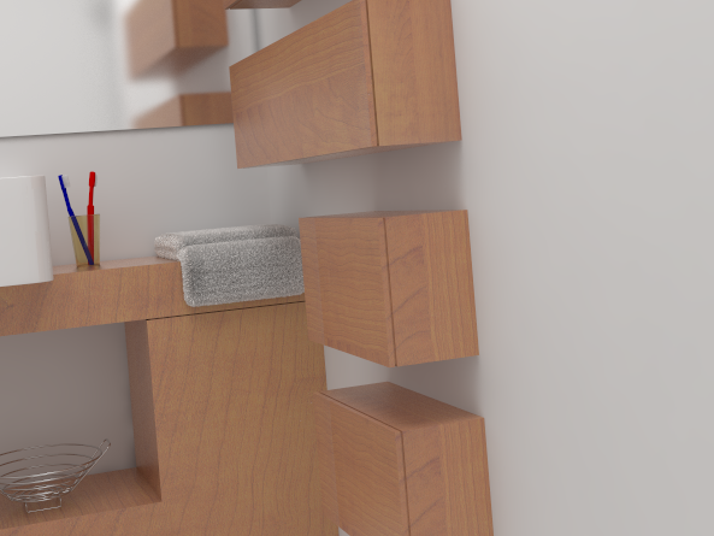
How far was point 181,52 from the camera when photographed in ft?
9.07

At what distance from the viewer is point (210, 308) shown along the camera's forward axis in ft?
8.11

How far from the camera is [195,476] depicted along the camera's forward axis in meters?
2.48

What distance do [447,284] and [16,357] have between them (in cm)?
135

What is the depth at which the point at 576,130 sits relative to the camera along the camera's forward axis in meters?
1.47

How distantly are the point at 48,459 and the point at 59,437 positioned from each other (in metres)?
0.06

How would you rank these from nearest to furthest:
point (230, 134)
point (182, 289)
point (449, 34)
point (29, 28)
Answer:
point (449, 34) < point (182, 289) < point (29, 28) < point (230, 134)

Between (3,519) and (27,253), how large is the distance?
2.16 feet

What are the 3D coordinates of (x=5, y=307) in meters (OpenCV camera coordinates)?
(-0.77, 0.09, 2.31)

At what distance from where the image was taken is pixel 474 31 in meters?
1.70

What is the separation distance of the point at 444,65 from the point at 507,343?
18.4 inches

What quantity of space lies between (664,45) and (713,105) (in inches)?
4.4

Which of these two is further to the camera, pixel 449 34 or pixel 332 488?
pixel 332 488

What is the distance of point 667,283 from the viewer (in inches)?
52.1

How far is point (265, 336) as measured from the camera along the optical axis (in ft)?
8.28

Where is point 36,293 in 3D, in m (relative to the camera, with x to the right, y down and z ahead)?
(-0.70, 0.06, 2.33)

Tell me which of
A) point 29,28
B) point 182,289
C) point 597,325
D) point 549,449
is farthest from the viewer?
point 29,28

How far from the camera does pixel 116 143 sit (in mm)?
2725

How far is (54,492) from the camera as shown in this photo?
7.96 feet

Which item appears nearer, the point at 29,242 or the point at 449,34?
the point at 449,34

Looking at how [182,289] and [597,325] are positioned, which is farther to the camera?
[182,289]

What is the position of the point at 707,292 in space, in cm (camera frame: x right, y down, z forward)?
(40, 3, 126)

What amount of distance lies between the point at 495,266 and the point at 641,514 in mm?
461
